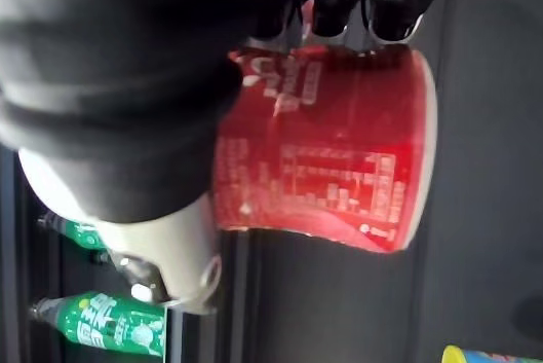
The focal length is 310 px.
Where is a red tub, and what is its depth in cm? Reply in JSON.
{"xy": [330, 150], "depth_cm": 9.1}
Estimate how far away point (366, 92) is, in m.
0.092
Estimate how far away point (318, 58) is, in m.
0.099
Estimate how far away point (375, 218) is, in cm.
9.3
